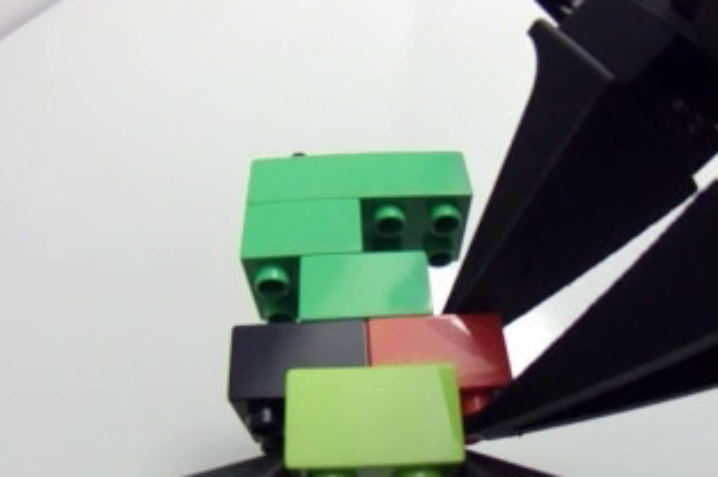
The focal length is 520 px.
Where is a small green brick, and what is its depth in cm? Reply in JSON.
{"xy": [361, 287], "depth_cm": 12.4}
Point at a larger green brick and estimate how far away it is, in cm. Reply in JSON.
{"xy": [407, 186], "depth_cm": 14.1}
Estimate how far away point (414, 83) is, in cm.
36.3
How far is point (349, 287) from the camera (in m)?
0.12
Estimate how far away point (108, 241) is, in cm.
28.3
